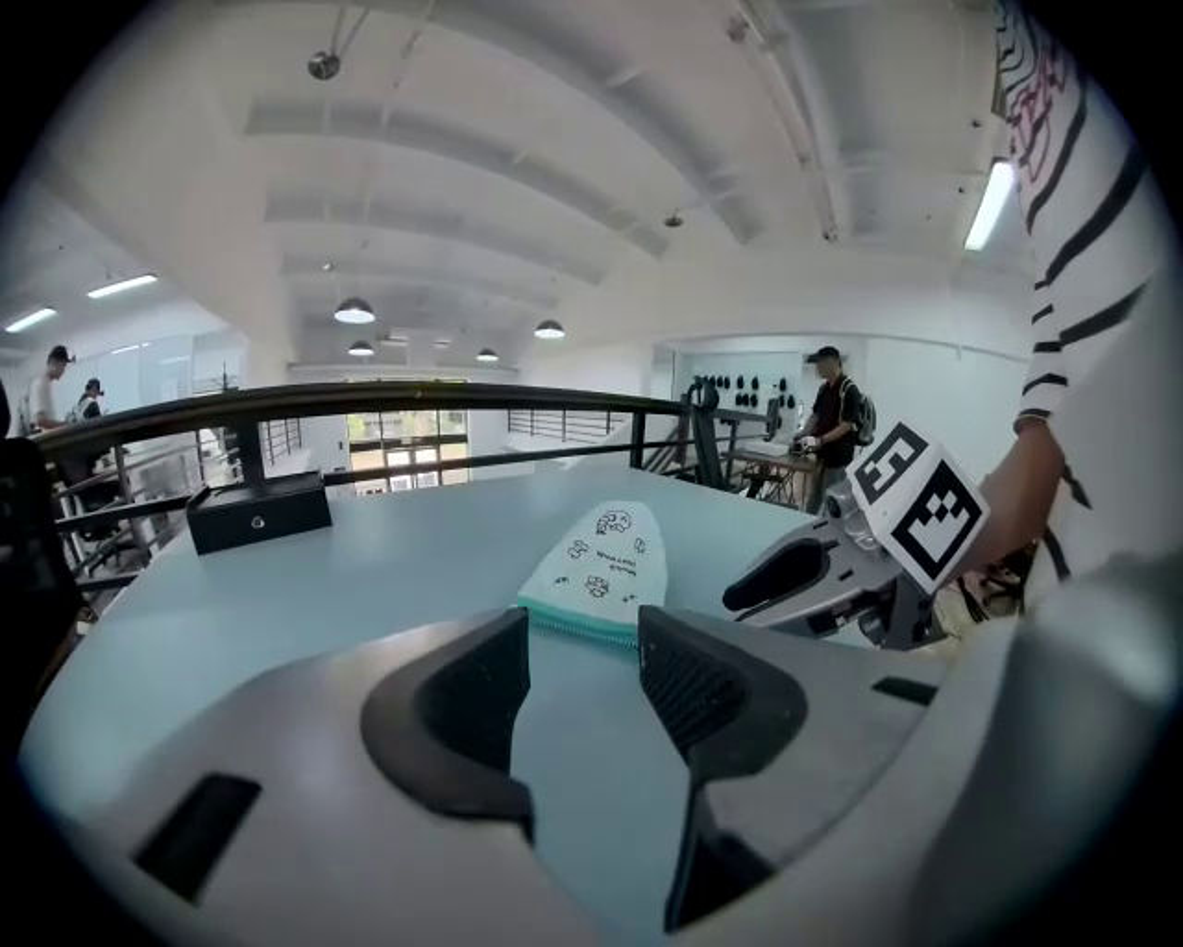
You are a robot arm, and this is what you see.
Operator: Grasp planning: width of the pouch?
[1] 125 mm
[2] 220 mm
Robot: [1]
Operator: how far away is the pouch from the camera in this shot
[1] 183 mm
[2] 280 mm
[3] 656 mm
[4] 429 mm
Robot: [2]
